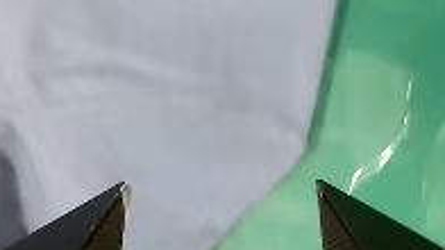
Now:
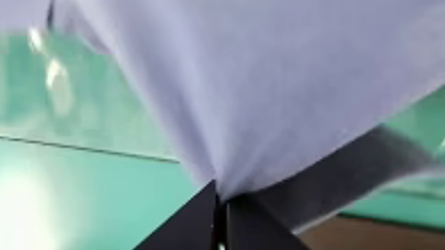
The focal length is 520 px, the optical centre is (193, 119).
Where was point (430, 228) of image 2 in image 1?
out of view
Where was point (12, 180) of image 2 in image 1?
out of view
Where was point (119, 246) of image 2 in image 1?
out of view
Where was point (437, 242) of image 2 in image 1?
out of view
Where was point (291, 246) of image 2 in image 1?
on the gripper
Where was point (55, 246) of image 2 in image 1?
out of view
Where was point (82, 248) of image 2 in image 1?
out of view
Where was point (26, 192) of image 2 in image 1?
out of view
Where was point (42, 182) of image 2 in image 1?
out of view
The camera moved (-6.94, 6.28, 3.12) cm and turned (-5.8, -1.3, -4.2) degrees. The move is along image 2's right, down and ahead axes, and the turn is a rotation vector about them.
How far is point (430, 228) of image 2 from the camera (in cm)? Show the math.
Same point in image 1: out of view, so can't triangulate
Depth by eye: about 29.4 cm
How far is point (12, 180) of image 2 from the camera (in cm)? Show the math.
Same point in image 1: out of view, so can't triangulate
Depth by eye: about 41.4 cm
